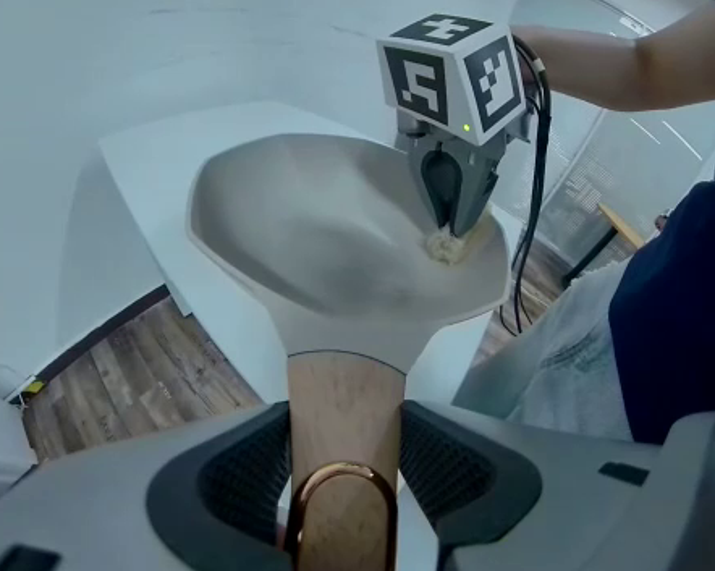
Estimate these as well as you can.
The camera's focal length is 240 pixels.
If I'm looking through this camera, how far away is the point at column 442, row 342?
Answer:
~25.8 cm
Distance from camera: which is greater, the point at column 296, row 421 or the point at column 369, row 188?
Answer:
The point at column 369, row 188
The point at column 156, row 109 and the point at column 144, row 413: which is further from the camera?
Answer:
The point at column 144, row 413
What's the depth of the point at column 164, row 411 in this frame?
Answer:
~68.1 cm
